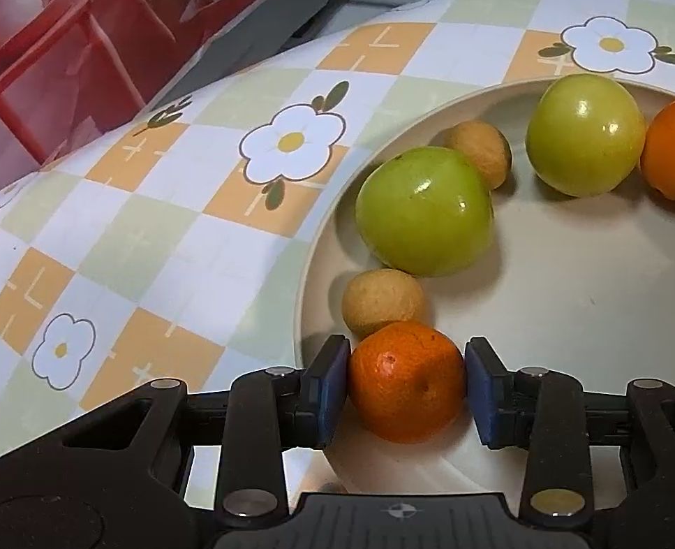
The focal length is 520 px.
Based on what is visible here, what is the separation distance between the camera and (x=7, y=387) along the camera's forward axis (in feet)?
0.752

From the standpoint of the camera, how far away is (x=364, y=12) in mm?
1125

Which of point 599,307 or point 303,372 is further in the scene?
point 599,307

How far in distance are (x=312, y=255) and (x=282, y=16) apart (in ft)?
3.240

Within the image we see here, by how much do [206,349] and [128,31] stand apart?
28.17 inches

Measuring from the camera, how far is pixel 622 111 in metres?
0.159

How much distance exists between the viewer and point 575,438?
0.076 meters

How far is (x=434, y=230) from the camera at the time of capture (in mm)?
164

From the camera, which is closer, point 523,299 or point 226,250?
point 523,299

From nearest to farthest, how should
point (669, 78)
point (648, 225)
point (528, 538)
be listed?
1. point (528, 538)
2. point (648, 225)
3. point (669, 78)

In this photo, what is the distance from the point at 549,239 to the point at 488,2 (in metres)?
0.183

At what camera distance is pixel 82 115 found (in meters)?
0.714

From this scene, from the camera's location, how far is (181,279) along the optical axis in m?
0.232

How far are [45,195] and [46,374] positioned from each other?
132 mm

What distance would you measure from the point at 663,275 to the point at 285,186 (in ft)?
0.553

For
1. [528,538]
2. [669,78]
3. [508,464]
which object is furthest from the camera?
[669,78]

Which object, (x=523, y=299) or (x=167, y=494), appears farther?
(x=523, y=299)

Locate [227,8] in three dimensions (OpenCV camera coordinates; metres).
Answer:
(-0.218, -0.488, 0.874)

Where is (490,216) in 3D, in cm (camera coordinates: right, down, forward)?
(5.1, -1.9, 17.1)

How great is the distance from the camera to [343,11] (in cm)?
114.3

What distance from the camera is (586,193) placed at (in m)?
0.175

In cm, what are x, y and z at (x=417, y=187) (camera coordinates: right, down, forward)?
(2.5, -2.8, 16.4)

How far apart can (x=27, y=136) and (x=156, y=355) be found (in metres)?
0.621
